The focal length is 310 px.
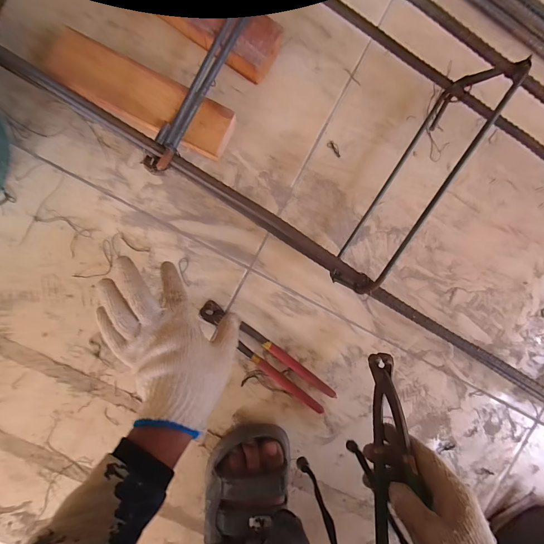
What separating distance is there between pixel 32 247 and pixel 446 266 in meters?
0.58

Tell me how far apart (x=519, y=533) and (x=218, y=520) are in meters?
0.45

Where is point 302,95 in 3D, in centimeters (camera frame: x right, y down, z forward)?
(4.3, -24.4, 42.9)

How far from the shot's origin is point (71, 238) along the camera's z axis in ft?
1.35

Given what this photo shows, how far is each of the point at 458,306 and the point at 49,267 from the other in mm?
580

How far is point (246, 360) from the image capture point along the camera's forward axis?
448mm

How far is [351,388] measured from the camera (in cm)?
46.1

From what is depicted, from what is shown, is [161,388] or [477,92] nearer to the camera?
[161,388]

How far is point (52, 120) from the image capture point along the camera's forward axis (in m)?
0.41

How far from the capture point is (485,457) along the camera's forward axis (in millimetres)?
487

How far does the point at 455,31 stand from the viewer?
0.32m

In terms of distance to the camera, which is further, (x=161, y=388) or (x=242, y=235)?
(x=242, y=235)

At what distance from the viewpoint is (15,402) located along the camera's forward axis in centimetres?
42.6

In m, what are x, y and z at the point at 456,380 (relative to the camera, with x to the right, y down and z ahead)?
(0.279, 0.165, 0.470)

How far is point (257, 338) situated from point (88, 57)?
0.41 metres

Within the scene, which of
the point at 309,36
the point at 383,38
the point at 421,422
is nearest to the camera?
the point at 383,38

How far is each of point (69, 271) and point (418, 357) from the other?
20.04 inches

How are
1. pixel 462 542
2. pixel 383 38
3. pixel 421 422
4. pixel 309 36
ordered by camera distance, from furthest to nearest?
1. pixel 421 422
2. pixel 309 36
3. pixel 383 38
4. pixel 462 542

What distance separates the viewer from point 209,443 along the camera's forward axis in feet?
1.49

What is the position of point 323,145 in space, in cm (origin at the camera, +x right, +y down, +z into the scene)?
(7.2, -17.6, 43.2)

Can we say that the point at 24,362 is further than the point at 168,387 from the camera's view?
Yes

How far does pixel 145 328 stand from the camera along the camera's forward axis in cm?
33.8

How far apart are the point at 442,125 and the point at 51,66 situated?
1.667ft
